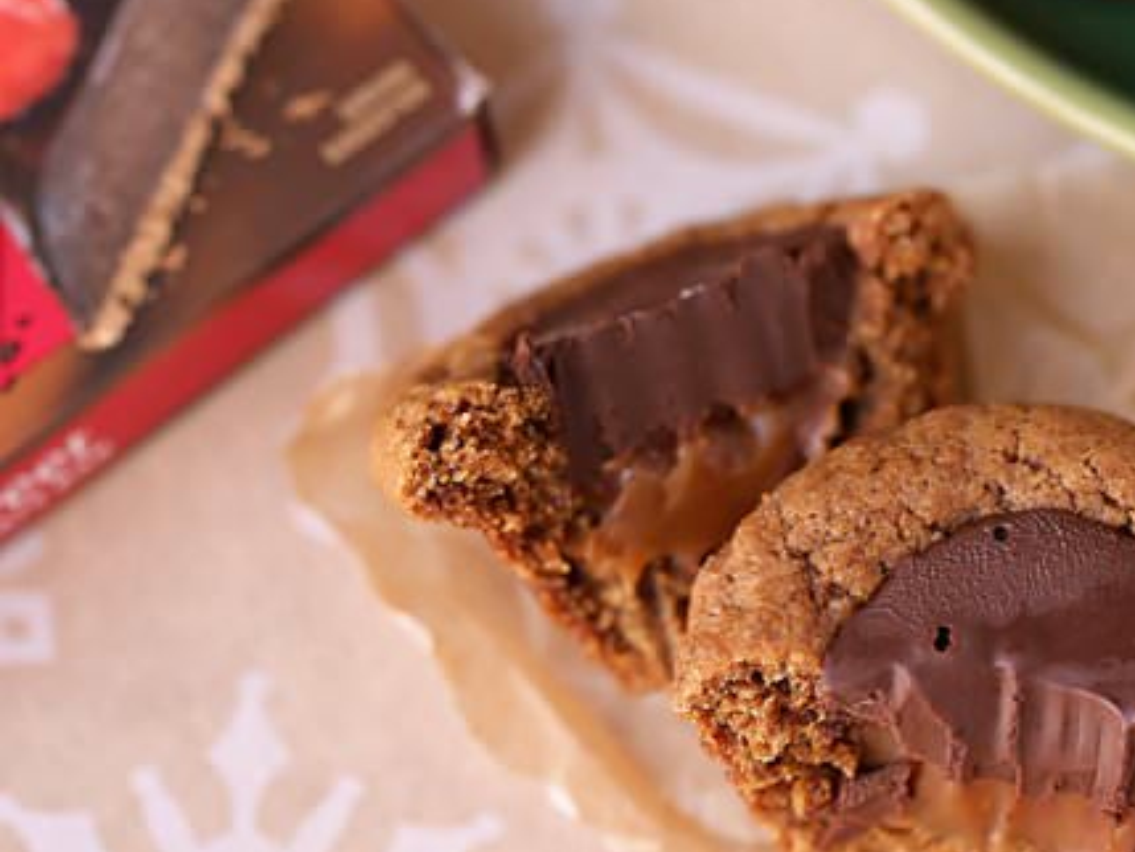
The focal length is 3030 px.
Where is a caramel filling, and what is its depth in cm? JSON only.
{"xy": [710, 480], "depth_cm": 21.8}
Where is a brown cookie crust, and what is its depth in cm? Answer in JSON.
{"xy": [1096, 482], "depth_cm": 21.0}
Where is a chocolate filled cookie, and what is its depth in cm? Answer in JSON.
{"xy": [1033, 673], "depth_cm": 20.1}
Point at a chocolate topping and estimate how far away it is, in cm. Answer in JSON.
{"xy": [1035, 665], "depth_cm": 20.1}
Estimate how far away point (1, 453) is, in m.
0.228
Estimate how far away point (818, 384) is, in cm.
22.1
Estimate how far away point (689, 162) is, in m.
0.248
